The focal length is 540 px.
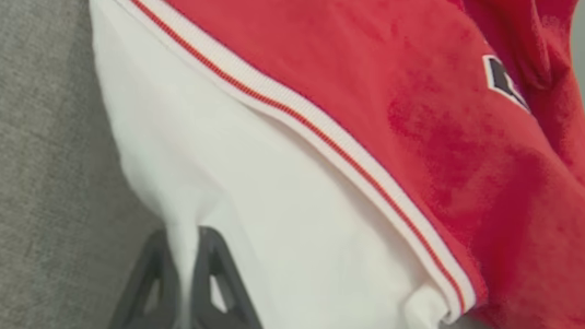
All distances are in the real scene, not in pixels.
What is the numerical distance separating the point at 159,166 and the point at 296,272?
54mm

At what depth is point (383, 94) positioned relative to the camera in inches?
8.34

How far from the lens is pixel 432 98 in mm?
213

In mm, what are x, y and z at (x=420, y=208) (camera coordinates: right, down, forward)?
(41, 15, 190)

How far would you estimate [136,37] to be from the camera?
6.31 inches

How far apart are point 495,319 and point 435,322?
0.034 metres

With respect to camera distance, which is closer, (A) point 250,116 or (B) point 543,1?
(A) point 250,116

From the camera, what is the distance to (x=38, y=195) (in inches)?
4.64

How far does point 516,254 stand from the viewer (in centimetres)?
18.9

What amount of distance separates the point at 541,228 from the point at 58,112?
0.152 m

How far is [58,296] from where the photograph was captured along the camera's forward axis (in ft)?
0.360

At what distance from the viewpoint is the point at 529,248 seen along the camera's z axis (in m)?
0.188

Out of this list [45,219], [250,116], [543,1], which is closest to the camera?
[45,219]

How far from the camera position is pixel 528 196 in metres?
0.192

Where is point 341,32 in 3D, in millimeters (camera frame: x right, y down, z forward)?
(16, -48, 209)

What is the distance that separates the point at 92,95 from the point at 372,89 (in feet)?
0.342

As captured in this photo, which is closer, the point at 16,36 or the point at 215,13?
the point at 16,36

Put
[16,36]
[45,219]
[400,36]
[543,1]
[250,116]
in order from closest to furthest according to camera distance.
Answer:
[45,219] → [16,36] → [250,116] → [400,36] → [543,1]

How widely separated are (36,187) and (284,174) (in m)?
0.077

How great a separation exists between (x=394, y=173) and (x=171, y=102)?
0.267 feet

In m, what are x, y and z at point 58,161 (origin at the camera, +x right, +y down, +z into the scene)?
(-0.058, -0.002, 0.126)

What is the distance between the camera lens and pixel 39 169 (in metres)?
0.121

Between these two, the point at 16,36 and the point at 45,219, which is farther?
the point at 16,36
